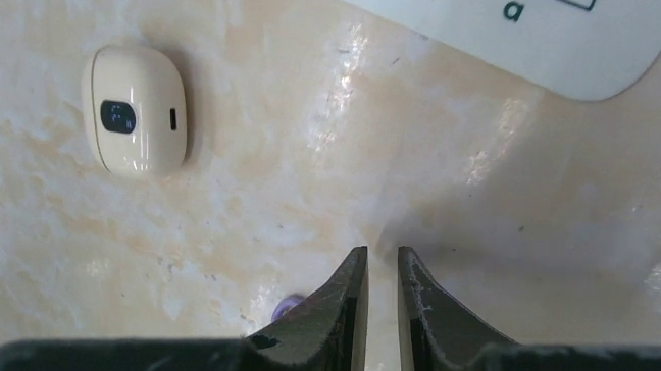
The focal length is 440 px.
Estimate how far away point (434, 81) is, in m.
0.138
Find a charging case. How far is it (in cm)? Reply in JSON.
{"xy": [135, 112], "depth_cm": 16.5}
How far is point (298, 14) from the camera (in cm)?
15.3
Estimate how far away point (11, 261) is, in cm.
27.4
